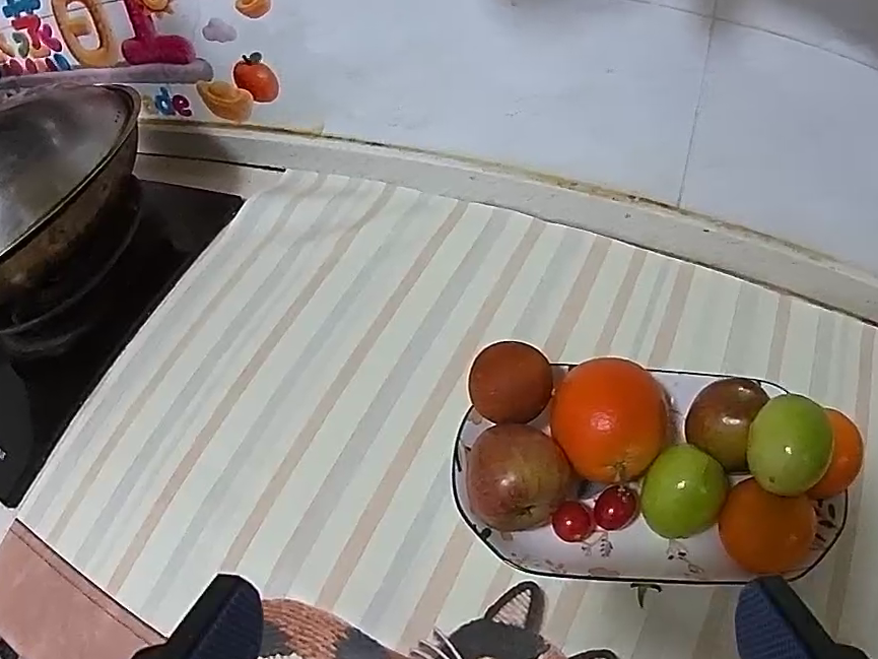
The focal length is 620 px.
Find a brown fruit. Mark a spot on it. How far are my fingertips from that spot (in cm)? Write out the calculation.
Where the fingertips would meet: at (494, 564), depth ≈ 13.1 cm
Brown fruit: at (511, 376), depth ≈ 38.8 cm
Forward = object depth − fingertip depth = 38.8 − 13.1 = 25.7 cm
Right of the fingertips ≈ 1.0 cm
Down from the fingertips ≈ -5.1 cm
Straight-line distance = √(forward² + right² + down²) = √(25.7² + 1.0² + (-5.1)²) = 26.2 cm
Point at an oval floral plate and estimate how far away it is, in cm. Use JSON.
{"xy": [634, 554], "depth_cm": 38.6}
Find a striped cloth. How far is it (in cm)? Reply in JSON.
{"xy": [274, 431], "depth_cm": 45.7}
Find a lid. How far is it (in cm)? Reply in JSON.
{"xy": [14, 165], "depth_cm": 40.2}
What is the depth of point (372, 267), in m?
0.544
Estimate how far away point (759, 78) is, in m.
0.378
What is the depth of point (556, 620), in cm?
37.6
